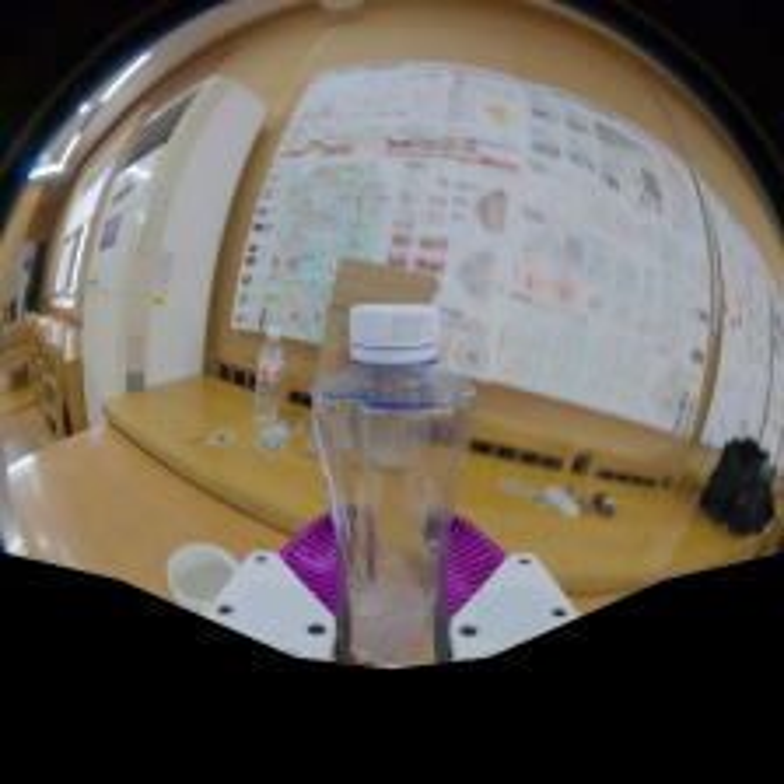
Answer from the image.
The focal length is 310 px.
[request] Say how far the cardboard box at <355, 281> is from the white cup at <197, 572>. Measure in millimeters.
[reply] 590
